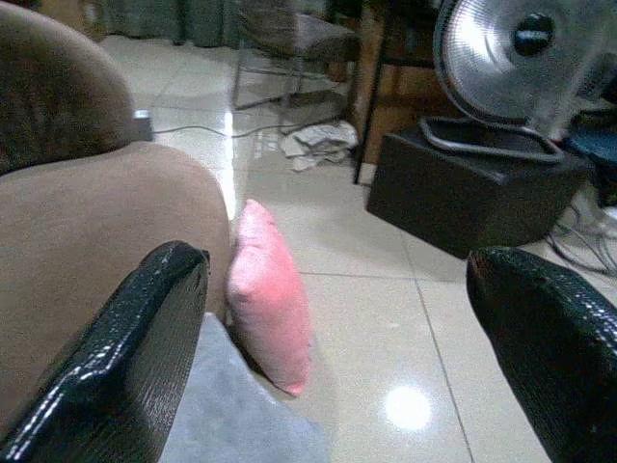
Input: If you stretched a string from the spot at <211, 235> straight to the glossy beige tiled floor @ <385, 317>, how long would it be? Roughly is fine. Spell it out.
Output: twenty-one inches
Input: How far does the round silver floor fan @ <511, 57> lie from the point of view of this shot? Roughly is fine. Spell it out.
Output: thirty-nine inches
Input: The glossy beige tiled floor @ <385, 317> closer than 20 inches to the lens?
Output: nope
